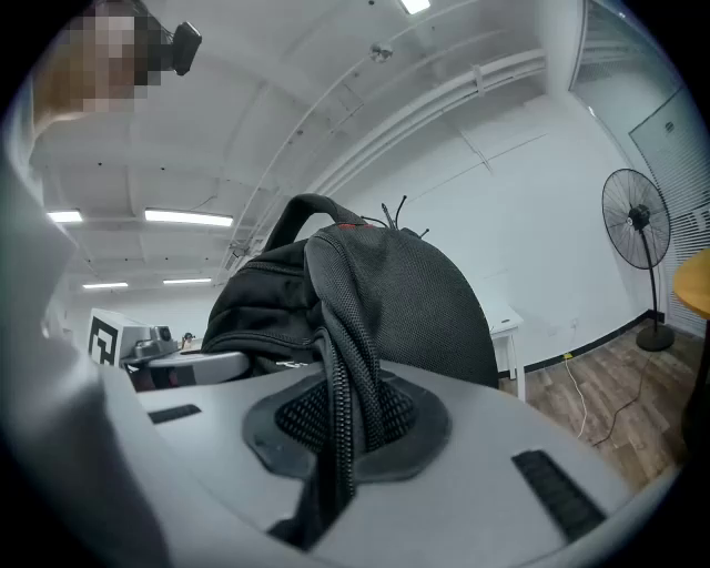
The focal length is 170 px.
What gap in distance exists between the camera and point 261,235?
3.019 metres

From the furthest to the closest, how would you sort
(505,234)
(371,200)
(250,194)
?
(250,194), (371,200), (505,234)

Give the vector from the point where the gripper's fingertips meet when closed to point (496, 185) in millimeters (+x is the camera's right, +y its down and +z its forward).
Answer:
(1362, -966, 1099)

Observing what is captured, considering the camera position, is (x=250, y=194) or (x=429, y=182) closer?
(x=429, y=182)

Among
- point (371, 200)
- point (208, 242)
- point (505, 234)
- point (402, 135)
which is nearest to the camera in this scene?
point (505, 234)

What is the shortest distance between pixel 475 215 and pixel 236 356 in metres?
1.921

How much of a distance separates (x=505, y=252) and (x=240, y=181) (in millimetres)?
3602

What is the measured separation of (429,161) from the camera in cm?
157.6

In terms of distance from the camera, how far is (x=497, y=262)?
1.291 m

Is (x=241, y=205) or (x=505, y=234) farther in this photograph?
(x=241, y=205)

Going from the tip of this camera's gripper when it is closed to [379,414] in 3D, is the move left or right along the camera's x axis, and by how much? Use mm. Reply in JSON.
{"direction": "right", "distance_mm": 20}

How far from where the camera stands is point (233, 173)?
1957mm

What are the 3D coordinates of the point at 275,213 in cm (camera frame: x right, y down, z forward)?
(-152.9, -127.8, 290.3)

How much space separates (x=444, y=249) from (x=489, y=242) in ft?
1.483

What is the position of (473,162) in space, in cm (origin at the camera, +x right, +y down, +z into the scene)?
(120.5, -121.3, 130.2)

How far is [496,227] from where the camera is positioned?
1269 millimetres

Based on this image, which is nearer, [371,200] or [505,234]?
[505,234]

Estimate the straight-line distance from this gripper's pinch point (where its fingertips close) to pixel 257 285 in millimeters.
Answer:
113

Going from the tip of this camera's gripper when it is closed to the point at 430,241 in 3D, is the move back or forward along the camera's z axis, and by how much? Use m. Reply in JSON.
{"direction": "forward", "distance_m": 1.569}

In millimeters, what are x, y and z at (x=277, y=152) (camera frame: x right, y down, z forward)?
(-825, -1356, 1429)

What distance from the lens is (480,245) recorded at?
1378 millimetres

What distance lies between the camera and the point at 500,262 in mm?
1272

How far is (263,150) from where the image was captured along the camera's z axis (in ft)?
6.125

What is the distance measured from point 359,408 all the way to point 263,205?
3.611 metres

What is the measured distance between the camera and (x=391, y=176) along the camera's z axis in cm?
188.9

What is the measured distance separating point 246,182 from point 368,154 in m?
2.028

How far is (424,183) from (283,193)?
206.0 centimetres
